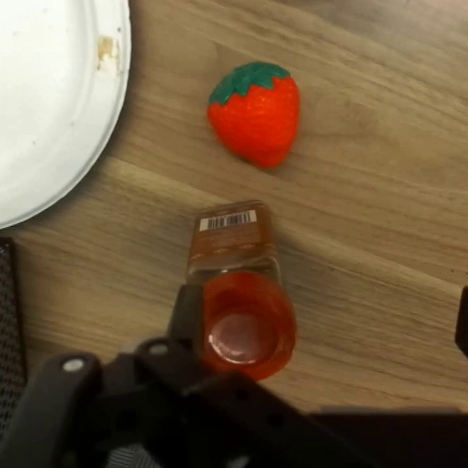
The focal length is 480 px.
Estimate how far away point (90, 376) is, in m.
0.103
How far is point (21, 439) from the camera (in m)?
0.086
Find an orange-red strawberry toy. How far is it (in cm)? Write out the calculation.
Position in the image: (259, 117)
Endpoints: (234, 154), (278, 65)
Apparent span = √((278 − 234)² + (154 − 65)²) = 99 px
Actual span ≈ 4.6 cm
Depth = focal length × actual span ÷ apparent span = 480 × 4.6 ÷ 99 = 22.3 cm
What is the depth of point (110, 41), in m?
0.223
